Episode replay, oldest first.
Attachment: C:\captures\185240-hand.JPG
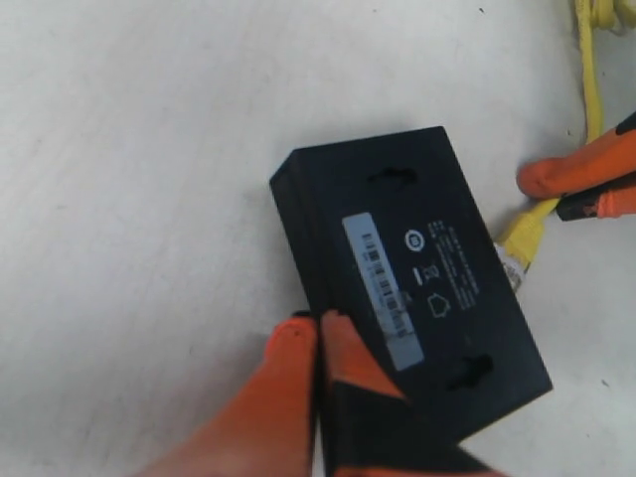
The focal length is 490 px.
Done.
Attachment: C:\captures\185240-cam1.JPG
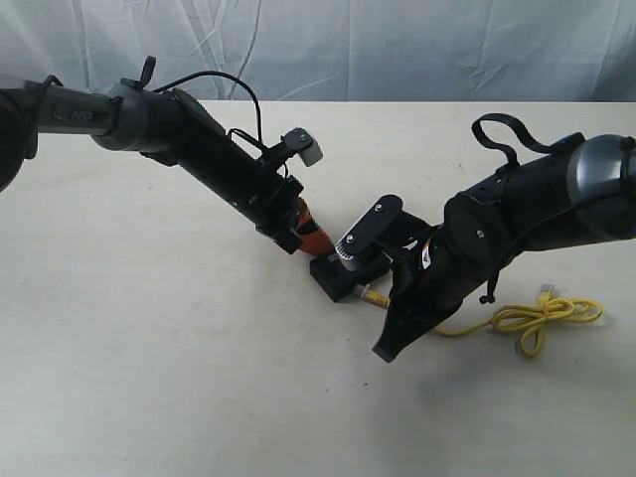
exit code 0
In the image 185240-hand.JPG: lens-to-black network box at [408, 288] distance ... 118mm
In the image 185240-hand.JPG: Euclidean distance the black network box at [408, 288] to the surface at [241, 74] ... 81mm
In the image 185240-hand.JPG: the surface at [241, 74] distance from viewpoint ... 149mm
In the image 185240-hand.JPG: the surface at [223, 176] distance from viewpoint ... 135mm
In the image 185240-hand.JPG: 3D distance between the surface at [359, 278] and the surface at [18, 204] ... 81mm
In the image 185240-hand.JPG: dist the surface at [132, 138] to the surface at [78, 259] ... 35mm
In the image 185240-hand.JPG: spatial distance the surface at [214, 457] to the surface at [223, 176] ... 86mm
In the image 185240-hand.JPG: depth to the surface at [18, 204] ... 115mm
